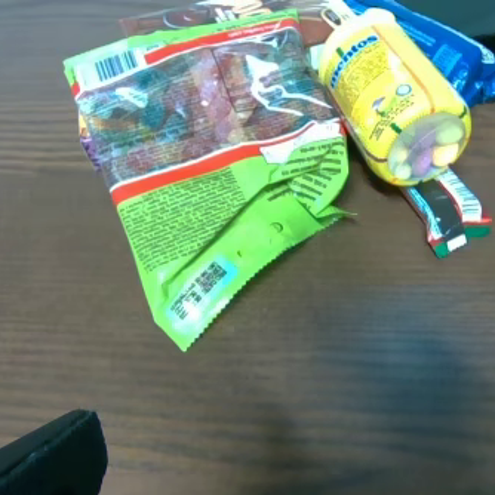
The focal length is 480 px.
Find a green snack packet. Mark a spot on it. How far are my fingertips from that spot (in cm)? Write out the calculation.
Where the fingertips would meet: pixel (315, 437), depth: about 9.5 cm
Green snack packet: pixel (209, 117), depth: about 25.8 cm
Forward = object depth - fingertip depth = 25.8 - 9.5 = 16.3 cm
Right of the fingertips: about -5.9 cm
Down from the fingertips: about -11.4 cm
Straight-line distance = sqrt(forward^2 + right^2 + down^2) = sqrt(16.3^2 + (-5.9)^2 + (-11.4)^2) = 20.7 cm
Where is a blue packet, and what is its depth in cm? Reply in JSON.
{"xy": [463, 60], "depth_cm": 30.8}
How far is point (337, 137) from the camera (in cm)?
26.1
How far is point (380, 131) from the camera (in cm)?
23.2
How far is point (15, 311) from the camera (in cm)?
24.3
